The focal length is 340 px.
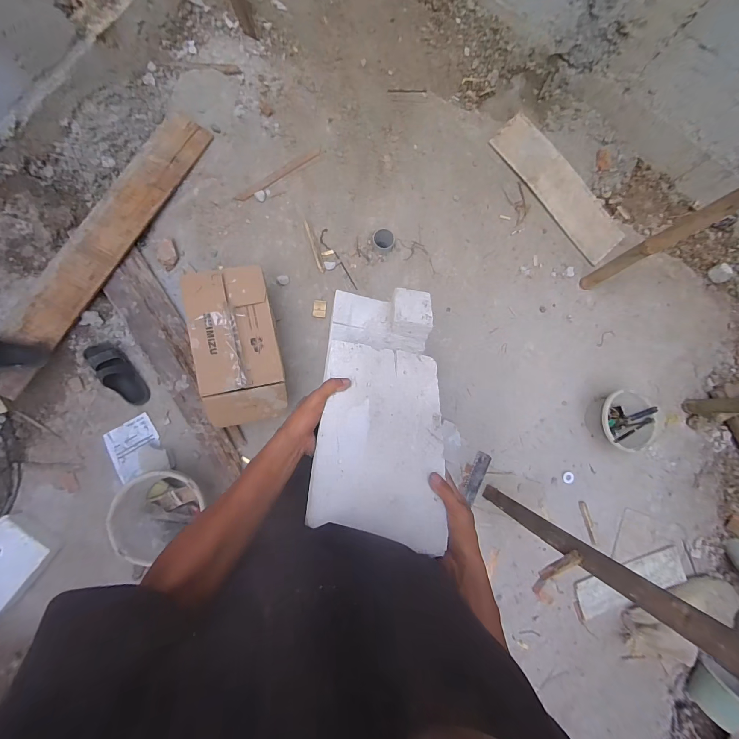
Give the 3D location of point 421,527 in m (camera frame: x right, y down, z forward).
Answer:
(0.074, 0.222, 0.476)

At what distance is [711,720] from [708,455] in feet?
3.65

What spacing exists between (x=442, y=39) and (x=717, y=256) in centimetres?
168.5

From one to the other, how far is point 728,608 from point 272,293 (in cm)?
243.4

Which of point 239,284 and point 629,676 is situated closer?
point 239,284

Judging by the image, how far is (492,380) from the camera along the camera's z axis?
1.48 metres

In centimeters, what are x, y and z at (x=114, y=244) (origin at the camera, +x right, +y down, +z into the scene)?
(-94.3, -46.0, 125.1)

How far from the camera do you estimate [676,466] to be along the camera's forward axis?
1554 millimetres

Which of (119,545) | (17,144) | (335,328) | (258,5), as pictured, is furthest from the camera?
(258,5)

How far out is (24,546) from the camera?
1.16 meters

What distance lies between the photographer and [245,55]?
1445mm

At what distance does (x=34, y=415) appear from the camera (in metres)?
1.21

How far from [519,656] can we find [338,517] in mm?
1540

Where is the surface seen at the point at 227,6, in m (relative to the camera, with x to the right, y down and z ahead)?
(-0.594, -1.525, 1.421)

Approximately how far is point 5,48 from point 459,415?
2.02m

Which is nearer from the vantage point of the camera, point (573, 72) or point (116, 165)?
point (116, 165)

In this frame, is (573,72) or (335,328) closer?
(335,328)

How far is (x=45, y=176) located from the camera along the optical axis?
1267 mm

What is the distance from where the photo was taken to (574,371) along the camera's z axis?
153.3cm

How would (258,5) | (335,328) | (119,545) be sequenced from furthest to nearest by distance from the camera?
(258,5) > (119,545) > (335,328)

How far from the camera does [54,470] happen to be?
122.3 cm

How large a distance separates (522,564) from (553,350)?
93.2 centimetres

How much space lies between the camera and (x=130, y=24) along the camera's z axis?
4.341ft
